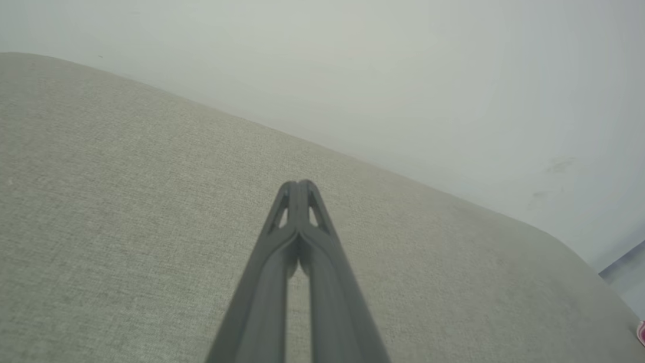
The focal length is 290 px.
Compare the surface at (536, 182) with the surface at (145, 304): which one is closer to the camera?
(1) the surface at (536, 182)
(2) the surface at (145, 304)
2
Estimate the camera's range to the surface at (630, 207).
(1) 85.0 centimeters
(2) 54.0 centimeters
1
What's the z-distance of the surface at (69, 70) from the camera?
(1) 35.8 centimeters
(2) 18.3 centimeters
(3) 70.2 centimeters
1
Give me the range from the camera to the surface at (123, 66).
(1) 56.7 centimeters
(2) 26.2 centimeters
1
